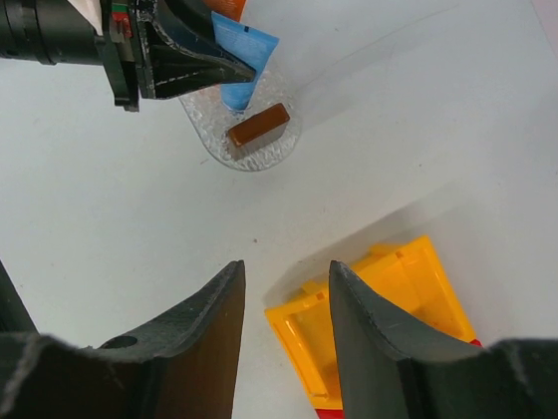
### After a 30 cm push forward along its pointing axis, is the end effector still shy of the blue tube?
nope

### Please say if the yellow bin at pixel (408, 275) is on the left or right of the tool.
Right.

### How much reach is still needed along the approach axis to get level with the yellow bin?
15.7 cm or so.

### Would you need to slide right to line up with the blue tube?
nope

